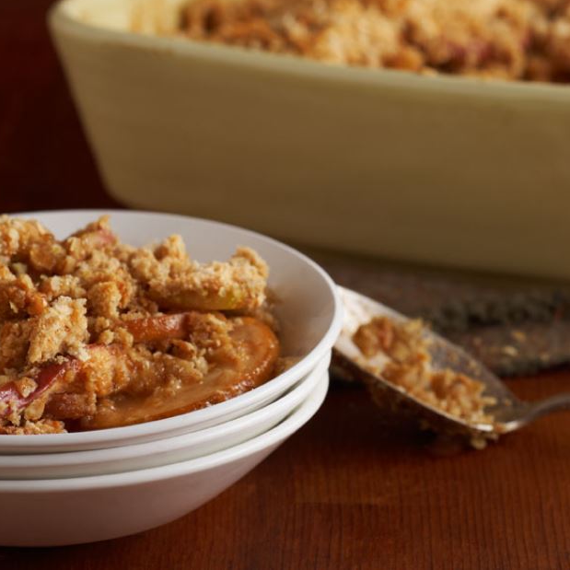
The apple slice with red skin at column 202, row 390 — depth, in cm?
52.4 centimetres from the camera.

